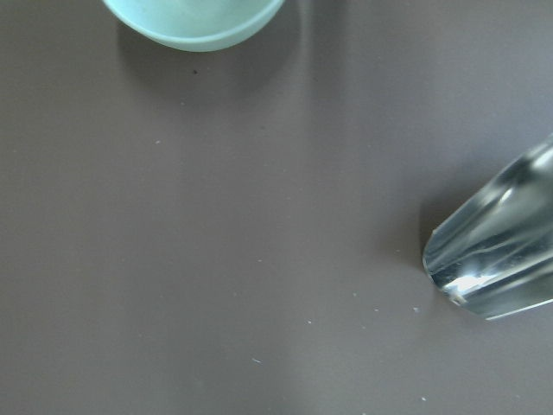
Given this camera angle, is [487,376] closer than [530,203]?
No

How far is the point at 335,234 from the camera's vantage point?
28.8 cm

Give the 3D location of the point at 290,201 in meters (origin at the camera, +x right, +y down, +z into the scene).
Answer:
(0.010, -0.003, 0.290)

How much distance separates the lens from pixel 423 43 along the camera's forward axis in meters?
0.287

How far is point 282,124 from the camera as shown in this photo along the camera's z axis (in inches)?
11.47

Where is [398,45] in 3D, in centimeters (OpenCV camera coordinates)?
(8.7, -11.6, 28.8)

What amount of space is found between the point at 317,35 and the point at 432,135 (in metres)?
0.110

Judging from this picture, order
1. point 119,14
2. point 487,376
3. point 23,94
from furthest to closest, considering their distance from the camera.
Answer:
1. point 23,94
2. point 487,376
3. point 119,14

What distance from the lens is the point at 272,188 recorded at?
11.45 inches

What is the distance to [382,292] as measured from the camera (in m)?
0.285

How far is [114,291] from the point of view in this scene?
0.295 metres

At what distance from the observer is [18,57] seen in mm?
302

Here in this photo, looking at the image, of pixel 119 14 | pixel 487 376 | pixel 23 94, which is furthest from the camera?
pixel 23 94

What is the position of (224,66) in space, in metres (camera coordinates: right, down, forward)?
(-0.039, -0.103, 0.295)

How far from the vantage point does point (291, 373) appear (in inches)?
11.31

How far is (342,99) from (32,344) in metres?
0.292

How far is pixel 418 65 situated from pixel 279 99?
0.338ft

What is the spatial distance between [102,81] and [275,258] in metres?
0.185

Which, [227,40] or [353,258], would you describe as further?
[353,258]

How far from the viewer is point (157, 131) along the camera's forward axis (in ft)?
0.971

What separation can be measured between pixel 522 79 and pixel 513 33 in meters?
0.034

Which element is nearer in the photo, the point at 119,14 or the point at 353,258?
the point at 119,14
